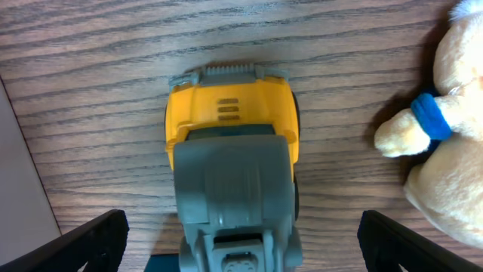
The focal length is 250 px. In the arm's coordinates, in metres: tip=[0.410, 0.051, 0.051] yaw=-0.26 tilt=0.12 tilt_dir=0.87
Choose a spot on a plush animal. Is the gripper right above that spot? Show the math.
Plush animal: at (443, 187)
Going straight down, the gripper lands at: (238, 224)
Offset right in the image ~ 0.093 m
Offset up in the image ~ 0.006 m
Image right, in the arm's axes = (cos(yaw), sin(yaw)) = (cos(-0.26), sin(-0.26)) = (0.966, -0.257)
Image up, in the arm's axes = (-sin(yaw), cos(yaw)) = (0.257, 0.966)
Move = offset right * image right + offset up * image up = 0.093 * (0.966, -0.257) + 0.006 * (0.257, 0.966) = (0.091, -0.018) m
Goal = tip + move = (0.410, 0.051) + (0.091, -0.018) = (0.501, 0.033) m
Distance to move = sqrt(0.091**2 + (-0.018)**2) = 0.093 m
Lined up (within 0.02 m)? 0.093 >= 0.02, so no
